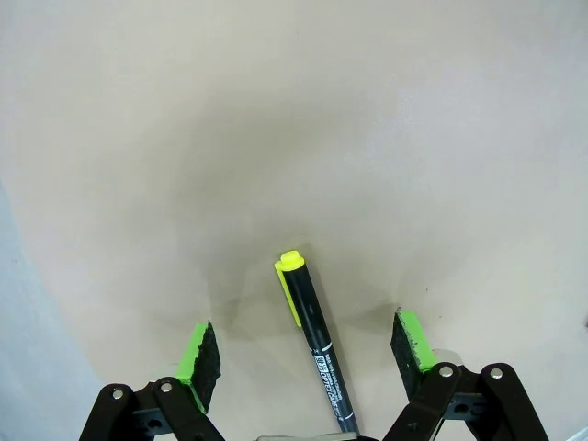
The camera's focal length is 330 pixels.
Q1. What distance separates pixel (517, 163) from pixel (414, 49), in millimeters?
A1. roughly 72mm

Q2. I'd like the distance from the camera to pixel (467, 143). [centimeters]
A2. roughly 13.0cm

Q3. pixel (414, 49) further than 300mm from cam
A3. nope

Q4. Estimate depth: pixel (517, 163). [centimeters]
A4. roughly 13.0cm

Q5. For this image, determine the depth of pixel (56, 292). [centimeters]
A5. roughly 16.2cm

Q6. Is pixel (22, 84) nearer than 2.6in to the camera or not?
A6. nope

